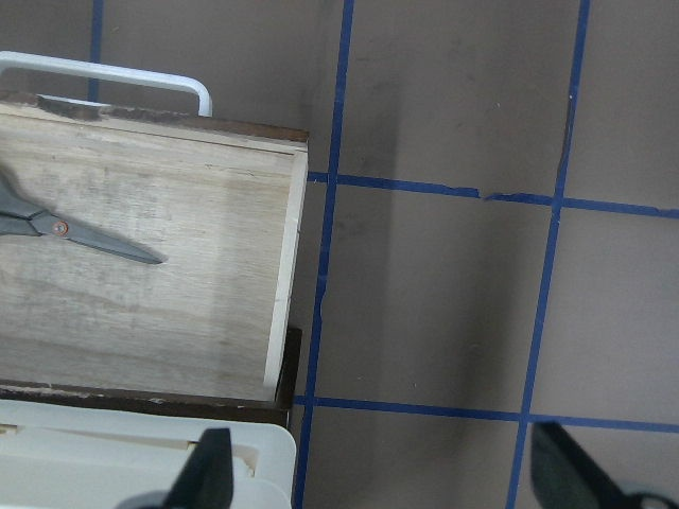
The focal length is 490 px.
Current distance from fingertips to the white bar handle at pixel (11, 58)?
Close to 36.9 centimeters.
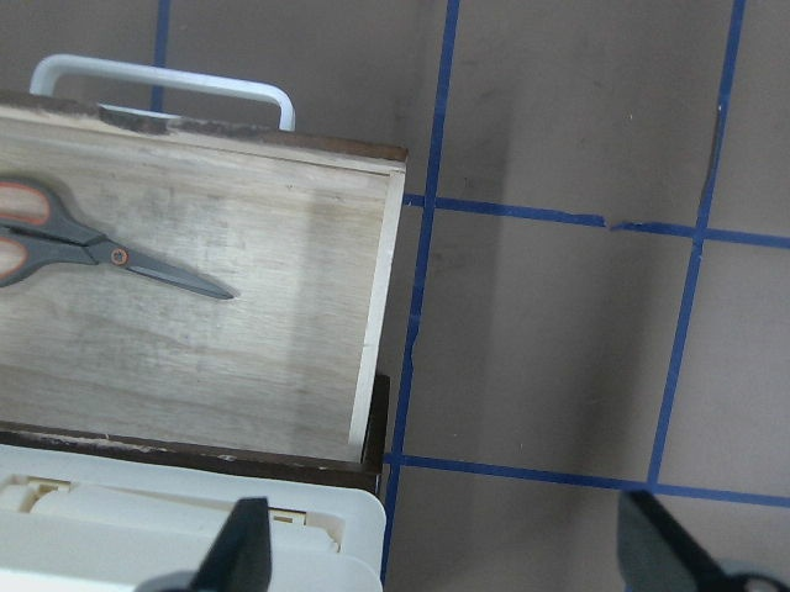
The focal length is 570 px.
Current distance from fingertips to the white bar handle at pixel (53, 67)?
Close to 36.3 centimeters.
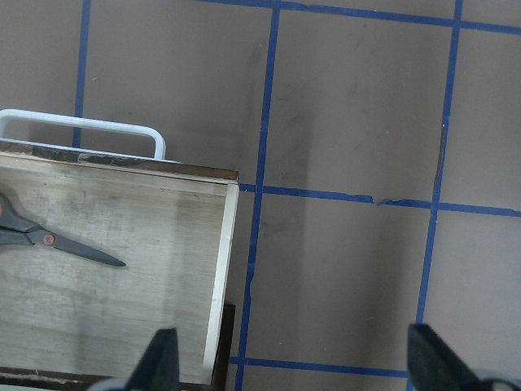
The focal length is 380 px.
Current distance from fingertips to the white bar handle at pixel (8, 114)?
Close to 34.5 centimeters.
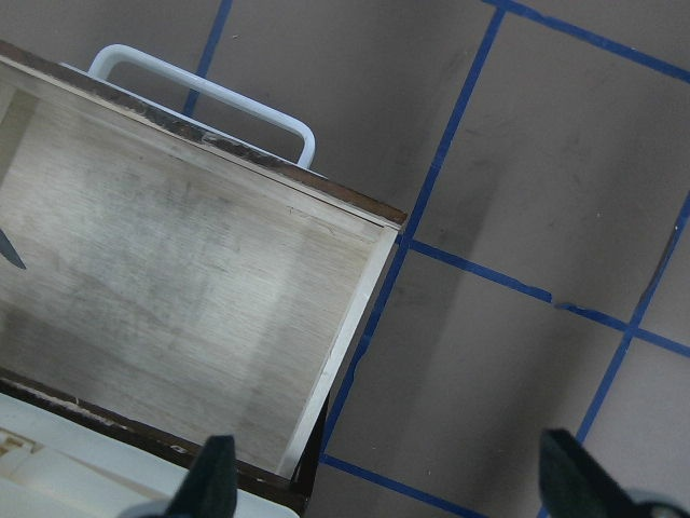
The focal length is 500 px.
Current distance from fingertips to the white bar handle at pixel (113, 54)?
Close to 32.3 centimeters.
